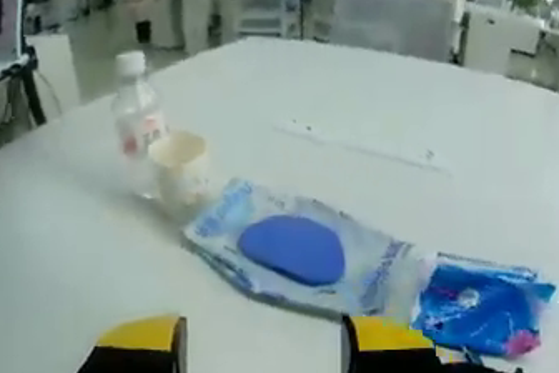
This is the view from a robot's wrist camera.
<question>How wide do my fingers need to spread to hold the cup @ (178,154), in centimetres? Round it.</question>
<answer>around 6cm</answer>
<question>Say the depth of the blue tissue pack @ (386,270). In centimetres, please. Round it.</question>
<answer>around 29cm</answer>
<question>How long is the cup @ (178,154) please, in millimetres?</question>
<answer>around 95mm</answer>
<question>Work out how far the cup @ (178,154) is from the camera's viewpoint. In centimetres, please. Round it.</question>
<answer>around 38cm</answer>
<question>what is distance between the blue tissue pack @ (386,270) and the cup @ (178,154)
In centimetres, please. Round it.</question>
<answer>around 24cm</answer>
